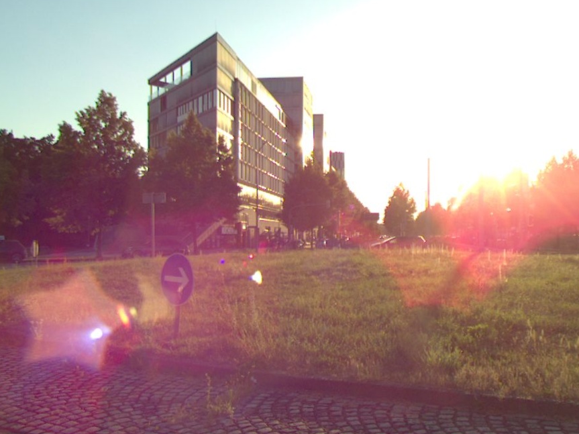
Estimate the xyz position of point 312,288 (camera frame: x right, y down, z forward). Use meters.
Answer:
(0.48, 1.39, 13.25)

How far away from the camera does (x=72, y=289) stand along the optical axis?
1494 centimetres

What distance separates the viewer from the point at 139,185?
2085 inches

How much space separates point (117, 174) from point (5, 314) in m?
46.4

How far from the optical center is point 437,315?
28.1ft

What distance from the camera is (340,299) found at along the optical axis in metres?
10.8

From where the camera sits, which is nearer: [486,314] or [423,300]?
[486,314]

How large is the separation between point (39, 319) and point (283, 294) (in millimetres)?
4267

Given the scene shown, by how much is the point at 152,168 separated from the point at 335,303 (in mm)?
50602

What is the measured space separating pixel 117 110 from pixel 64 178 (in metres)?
8.18

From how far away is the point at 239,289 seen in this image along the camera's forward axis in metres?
13.5

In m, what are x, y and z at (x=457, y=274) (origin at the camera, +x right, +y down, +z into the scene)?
(4.00, 1.31, 15.77)

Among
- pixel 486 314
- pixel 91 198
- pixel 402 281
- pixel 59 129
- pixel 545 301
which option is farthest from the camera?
pixel 59 129

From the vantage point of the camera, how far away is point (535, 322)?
7.73 meters

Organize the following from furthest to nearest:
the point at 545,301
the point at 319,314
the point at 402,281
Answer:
the point at 402,281
the point at 545,301
the point at 319,314

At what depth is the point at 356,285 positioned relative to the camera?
13.3 m

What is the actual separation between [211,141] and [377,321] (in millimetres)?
53076

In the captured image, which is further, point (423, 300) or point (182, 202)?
point (182, 202)

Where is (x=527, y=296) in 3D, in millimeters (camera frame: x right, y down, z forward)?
(3572, 1160, 9957)

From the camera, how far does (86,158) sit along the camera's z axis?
52308 millimetres

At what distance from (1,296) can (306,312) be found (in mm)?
7036

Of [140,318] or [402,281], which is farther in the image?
[402,281]

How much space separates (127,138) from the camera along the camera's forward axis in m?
55.5
